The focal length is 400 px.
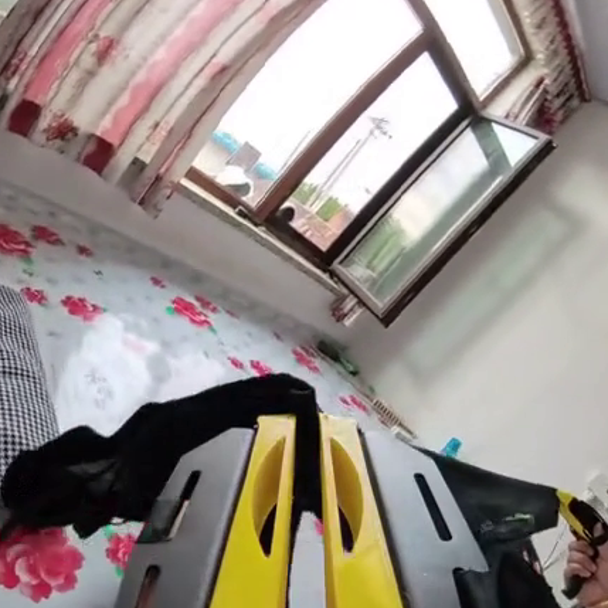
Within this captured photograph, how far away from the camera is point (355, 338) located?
275.1cm

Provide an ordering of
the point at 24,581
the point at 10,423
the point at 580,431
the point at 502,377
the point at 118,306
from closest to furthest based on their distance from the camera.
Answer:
the point at 24,581, the point at 10,423, the point at 118,306, the point at 580,431, the point at 502,377

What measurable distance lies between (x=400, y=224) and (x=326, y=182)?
1.804ft

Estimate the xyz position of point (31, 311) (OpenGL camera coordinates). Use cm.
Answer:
(-69.7, 2.2, -90.2)

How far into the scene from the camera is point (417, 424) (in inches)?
88.42

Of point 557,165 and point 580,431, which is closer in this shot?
point 580,431

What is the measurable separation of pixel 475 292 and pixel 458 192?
0.673 metres

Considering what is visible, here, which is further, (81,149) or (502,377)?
(502,377)

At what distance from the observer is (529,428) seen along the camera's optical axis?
5.986 feet

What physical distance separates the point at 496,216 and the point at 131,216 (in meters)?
2.105

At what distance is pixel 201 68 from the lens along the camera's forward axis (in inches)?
56.46

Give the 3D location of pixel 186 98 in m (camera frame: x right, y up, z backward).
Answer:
(-0.450, 0.826, -1.471)

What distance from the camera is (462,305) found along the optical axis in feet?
7.719

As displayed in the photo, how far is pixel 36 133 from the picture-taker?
48.66 inches

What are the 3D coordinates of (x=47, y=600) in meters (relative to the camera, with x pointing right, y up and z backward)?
(-0.355, -0.363, -0.359)

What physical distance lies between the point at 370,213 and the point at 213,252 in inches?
42.69

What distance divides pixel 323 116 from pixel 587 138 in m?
1.729

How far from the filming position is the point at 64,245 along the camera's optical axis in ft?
4.324

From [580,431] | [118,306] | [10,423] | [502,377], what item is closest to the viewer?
[10,423]

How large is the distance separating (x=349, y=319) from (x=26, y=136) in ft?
6.363

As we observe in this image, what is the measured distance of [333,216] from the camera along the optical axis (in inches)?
99.02

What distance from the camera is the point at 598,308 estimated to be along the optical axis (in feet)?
5.991

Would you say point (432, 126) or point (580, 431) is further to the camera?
point (432, 126)
